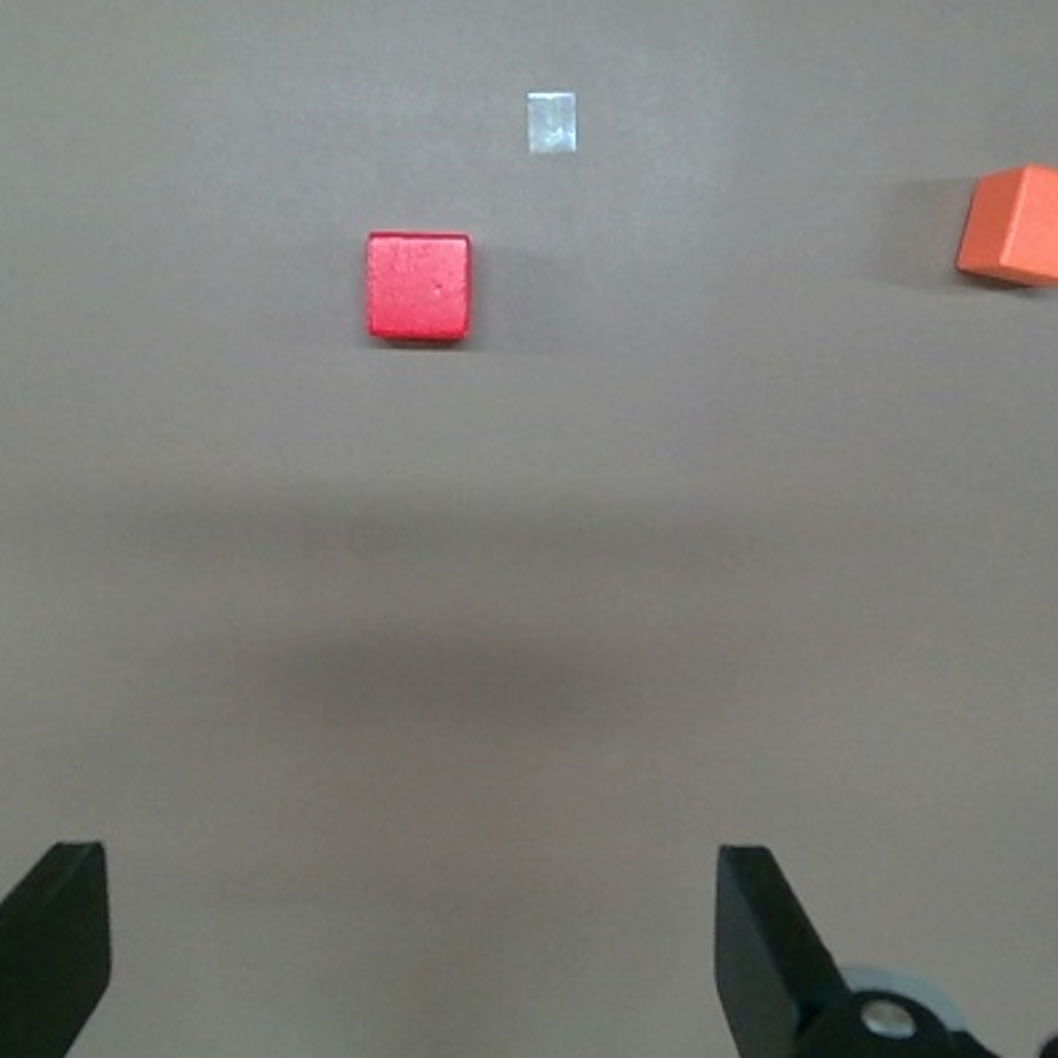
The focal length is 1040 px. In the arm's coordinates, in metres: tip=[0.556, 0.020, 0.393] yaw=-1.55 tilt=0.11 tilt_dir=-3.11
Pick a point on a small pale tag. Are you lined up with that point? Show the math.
Small pale tag: pixel (552, 118)
Spot straight below the gripper: (460, 451)
Offset right in the image: about 0.051 m
Offset up in the image: about 0.170 m
Image right, in the arm's axes = (cos(yaw), sin(yaw)) = (cos(-1.55), sin(-1.55)) = (0.021, -1.000)
Image up, in the arm's axes = (-sin(yaw), cos(yaw)) = (1.000, 0.021)
Move = offset right * image right + offset up * image up = 0.051 * (0.021, -1.000) + 0.170 * (1.000, 0.021) = (0.171, -0.047) m
Target = tip + move = (0.556, 0.020) + (0.171, -0.047) = (0.727, -0.027) m
Distance to move = sqrt(0.171^2 + (-0.047)^2) = 0.177 m
Lined up (within 0.02 m)? 0.177 >= 0.02, so no
